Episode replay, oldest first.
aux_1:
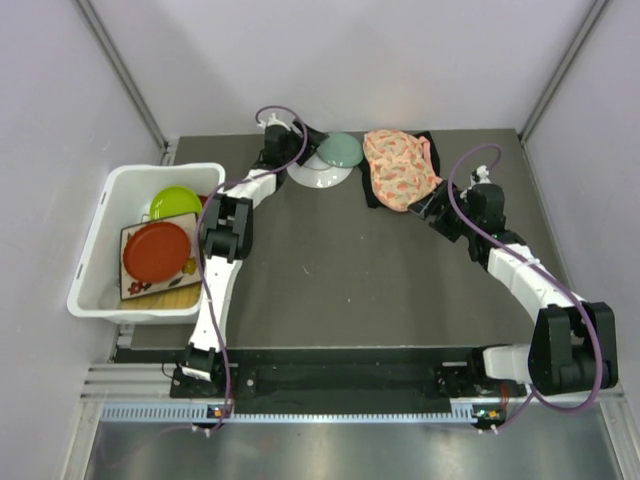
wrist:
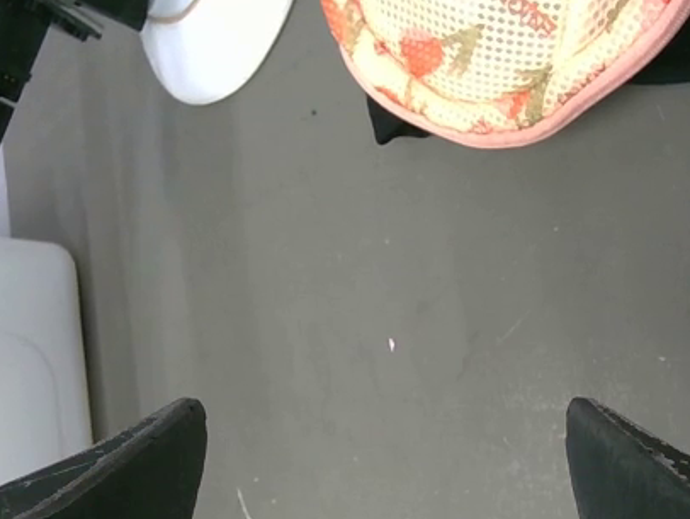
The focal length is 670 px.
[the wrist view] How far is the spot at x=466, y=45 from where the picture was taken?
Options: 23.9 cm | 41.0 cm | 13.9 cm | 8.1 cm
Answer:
23.9 cm
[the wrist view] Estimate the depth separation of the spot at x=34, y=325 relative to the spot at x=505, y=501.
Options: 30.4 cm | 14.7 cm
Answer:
30.4 cm
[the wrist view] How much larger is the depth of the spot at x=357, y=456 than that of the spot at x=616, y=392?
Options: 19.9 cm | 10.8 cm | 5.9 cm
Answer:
10.8 cm
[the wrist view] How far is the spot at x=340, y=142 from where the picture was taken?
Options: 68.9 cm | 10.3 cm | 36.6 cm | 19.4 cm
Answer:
36.6 cm
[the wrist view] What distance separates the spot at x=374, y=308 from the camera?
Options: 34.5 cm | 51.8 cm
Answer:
34.5 cm
